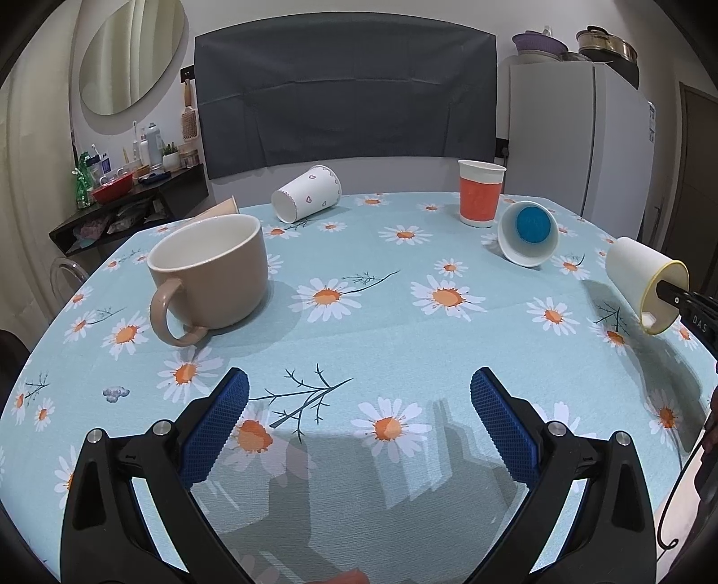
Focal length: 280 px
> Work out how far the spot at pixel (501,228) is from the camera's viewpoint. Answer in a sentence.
The z-distance from the camera to the spot at pixel (501,228) is 28.7cm.
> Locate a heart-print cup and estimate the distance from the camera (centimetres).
(308,193), 37.2cm
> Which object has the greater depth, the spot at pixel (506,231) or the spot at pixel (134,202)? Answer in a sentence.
Looking at the spot at pixel (506,231) and the spot at pixel (134,202), the one further back is the spot at pixel (134,202).
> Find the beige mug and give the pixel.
(216,274)
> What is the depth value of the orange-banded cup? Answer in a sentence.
The distance from the camera to the orange-banded cup comes out to 33.7cm.
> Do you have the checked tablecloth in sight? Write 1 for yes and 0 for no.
0
